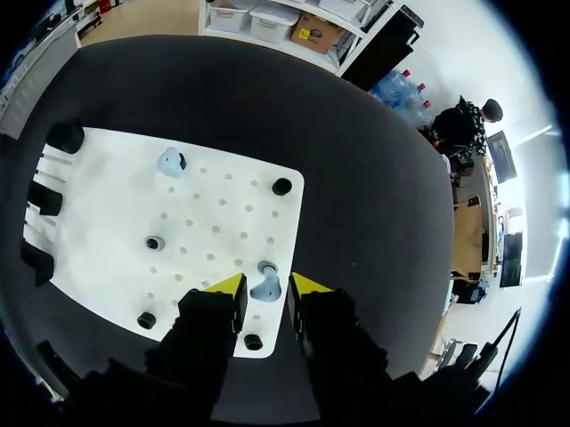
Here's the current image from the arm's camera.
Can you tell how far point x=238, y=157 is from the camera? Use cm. 14.1
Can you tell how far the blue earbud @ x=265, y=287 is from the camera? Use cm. 9.6
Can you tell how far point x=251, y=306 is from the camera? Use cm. 12.3
